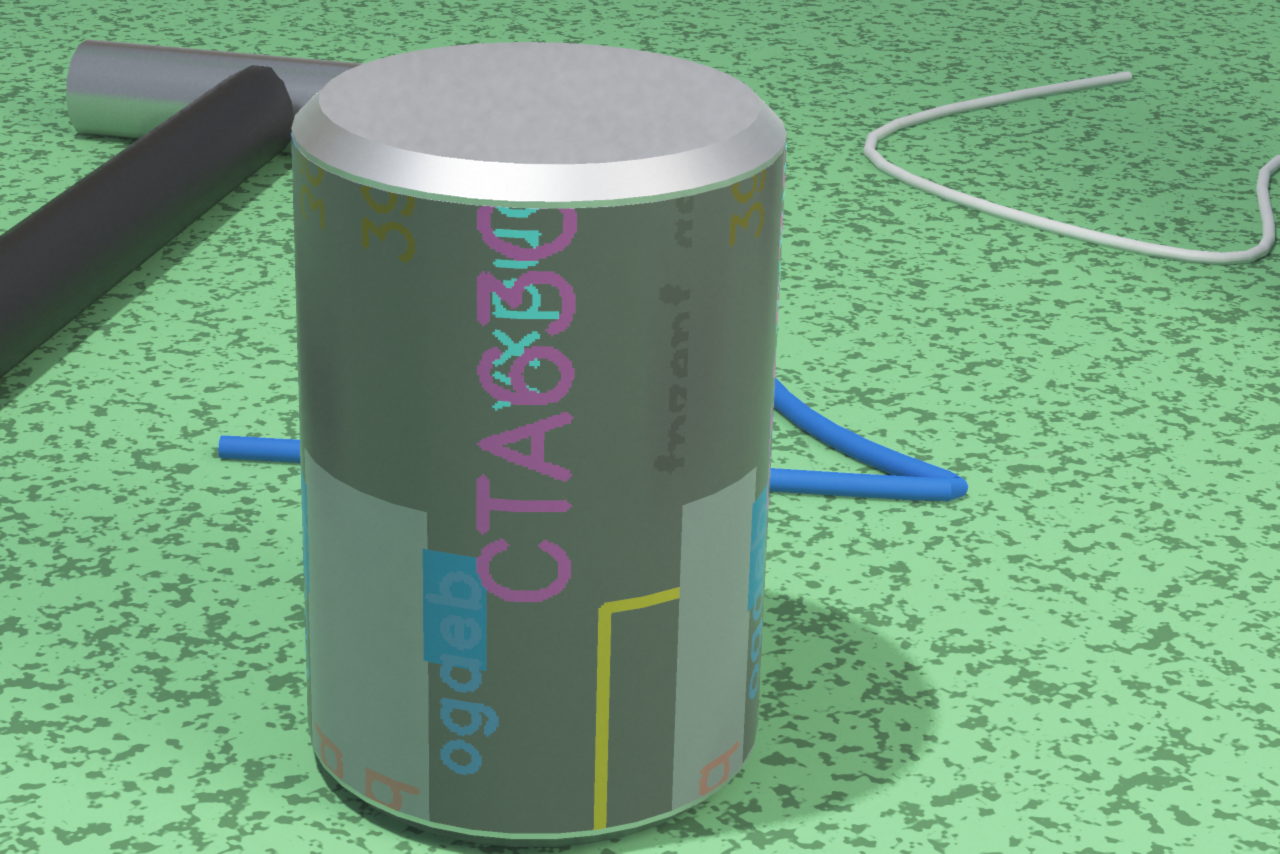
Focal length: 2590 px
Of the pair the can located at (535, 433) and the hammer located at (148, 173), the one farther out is the hammer.
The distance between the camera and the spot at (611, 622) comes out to 38.2 centimeters.
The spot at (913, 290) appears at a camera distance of 63.6 centimeters.
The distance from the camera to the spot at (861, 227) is 68.0 centimeters.
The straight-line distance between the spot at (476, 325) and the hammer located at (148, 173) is 28.8 centimeters.
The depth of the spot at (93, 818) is 40.4 centimeters.
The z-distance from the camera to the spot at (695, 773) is 40.2 centimeters.
